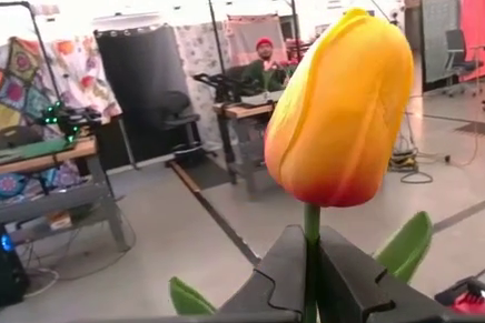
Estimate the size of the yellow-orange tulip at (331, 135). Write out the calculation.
Real size ≈ 4.7 cm
Edge pixels: (304, 201), (380, 19)
Size in pixels = √((380 − 304)² + (201 − 19)²) = 197 px
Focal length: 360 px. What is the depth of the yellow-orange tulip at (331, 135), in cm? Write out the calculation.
Depth = focal length × real size / size in pixels = 360 × 4.7 / 197 = 8.6 cm
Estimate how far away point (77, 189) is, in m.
2.641
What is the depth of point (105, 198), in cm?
272.7
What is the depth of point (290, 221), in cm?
289.5
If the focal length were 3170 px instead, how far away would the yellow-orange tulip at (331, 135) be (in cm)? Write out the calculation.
Depth = focal length × real size / size in pixels = 3170 × 4.7 / 197 = 75.6 cm
